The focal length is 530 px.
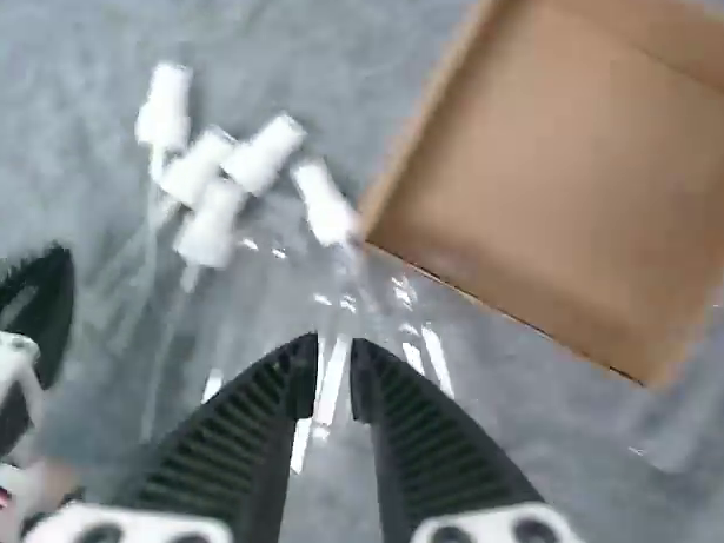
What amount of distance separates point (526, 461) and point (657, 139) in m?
0.180

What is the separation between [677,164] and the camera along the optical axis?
0.877 ft

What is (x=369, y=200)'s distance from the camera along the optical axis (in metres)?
0.284

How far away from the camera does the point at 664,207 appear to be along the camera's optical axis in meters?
0.269

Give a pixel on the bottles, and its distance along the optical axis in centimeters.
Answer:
[341,337], 28.5 centimeters

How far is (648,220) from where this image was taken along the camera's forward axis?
270 mm

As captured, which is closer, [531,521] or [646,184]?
[531,521]

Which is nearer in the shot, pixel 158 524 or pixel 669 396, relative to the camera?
pixel 158 524

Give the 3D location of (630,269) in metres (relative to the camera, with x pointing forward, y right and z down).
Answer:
(0.271, 0.138, -0.001)

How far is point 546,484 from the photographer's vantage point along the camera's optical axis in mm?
281

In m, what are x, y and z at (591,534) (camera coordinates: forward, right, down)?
(0.280, 0.122, 0.139)

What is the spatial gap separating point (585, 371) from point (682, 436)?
0.060 metres

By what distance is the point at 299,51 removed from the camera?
0.283m

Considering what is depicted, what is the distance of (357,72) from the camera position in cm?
28.2

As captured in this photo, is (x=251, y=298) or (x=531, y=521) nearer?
(x=531, y=521)

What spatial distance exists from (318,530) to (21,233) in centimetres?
22.6

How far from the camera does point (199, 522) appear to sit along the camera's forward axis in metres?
0.079

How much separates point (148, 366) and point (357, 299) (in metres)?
0.119
